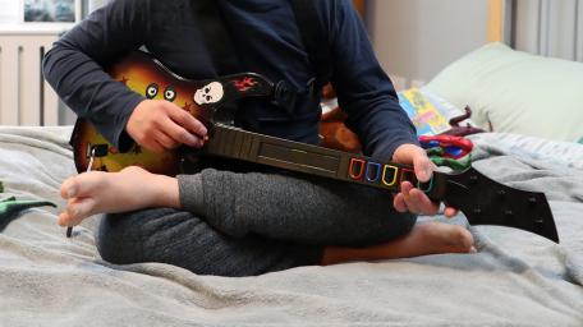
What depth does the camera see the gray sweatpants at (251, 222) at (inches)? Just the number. 83.8
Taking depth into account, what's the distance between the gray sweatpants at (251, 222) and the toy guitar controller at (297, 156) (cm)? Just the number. 14.4
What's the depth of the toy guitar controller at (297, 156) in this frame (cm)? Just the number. 216.4
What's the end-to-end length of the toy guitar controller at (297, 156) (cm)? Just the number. 85.3
